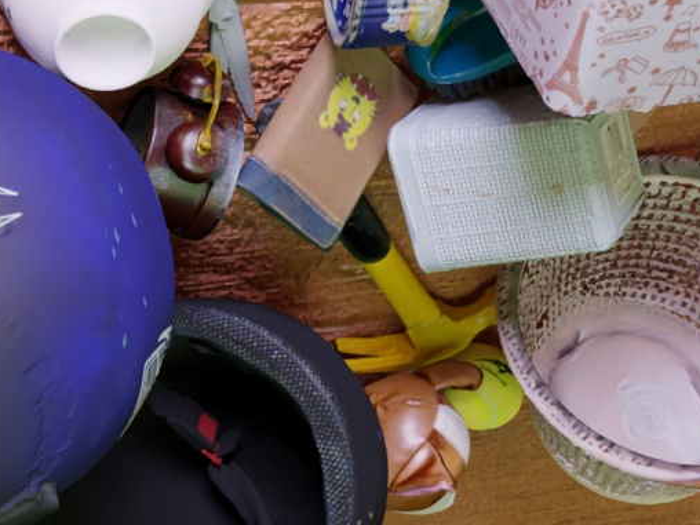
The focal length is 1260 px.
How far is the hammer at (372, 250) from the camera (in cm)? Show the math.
Opposite edges: (244, 186), (467, 348)
True size parallel to the image plane: about 18.4 cm
Size in pixels = sqrt((467 - 244)^2 + (348 - 186)^2) = 276 px
Depth = focal length * true size / size in pixels = 1260 * 18.4 / 276 = 84.0 cm
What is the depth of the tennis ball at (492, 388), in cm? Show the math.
Opposite edges: (461, 350), (502, 426)
True size parallel to the image plane: about 6.6 cm
Size in pixels = sqrt((502 - 461)^2 + (426 - 350)^2) = 86 px
Depth = focal length * true size / size in pixels = 1260 * 6.6 / 86 = 96.7 cm
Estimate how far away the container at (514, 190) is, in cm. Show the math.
Opposite edges: (399, 198), (638, 155)
True size parallel to the image plane: about 13.7 cm
Size in pixels = sqrt((638 - 399)^2 + (198 - 155)^2) = 243 px
Depth = focal length * true size / size in pixels = 1260 * 13.7 / 243 = 71.0 cm
